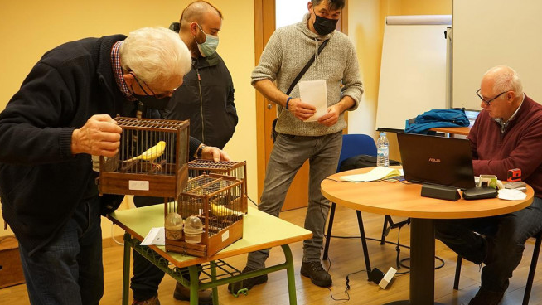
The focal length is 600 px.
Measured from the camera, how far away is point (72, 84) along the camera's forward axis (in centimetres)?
173

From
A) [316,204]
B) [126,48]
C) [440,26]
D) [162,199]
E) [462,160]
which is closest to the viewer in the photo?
[126,48]

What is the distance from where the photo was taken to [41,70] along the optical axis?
1.68 metres

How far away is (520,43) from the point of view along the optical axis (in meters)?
4.25

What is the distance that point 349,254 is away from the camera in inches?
162

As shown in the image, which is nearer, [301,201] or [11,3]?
[11,3]

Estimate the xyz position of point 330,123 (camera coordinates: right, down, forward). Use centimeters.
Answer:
(33, -16, 335)

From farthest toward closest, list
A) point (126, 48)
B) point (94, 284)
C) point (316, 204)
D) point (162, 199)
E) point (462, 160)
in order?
point (316, 204), point (162, 199), point (462, 160), point (94, 284), point (126, 48)

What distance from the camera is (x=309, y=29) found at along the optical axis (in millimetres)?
3443

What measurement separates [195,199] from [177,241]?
0.15m

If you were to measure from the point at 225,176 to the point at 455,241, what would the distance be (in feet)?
5.04

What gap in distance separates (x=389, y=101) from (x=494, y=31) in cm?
130

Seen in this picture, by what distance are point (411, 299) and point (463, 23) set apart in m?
2.57

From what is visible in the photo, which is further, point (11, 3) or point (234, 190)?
point (11, 3)

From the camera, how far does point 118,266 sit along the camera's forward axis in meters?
3.99

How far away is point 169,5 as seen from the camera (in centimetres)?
447

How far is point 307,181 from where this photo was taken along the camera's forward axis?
17.9 ft

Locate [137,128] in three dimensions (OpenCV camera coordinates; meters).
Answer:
(-0.38, -0.07, 1.74)

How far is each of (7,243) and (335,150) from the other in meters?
2.11

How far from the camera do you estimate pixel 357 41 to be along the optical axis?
220 inches

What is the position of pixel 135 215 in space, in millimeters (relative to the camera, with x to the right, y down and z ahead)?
(-524, 242, 2343)

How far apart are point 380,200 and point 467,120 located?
2204 mm

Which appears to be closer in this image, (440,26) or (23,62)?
(23,62)
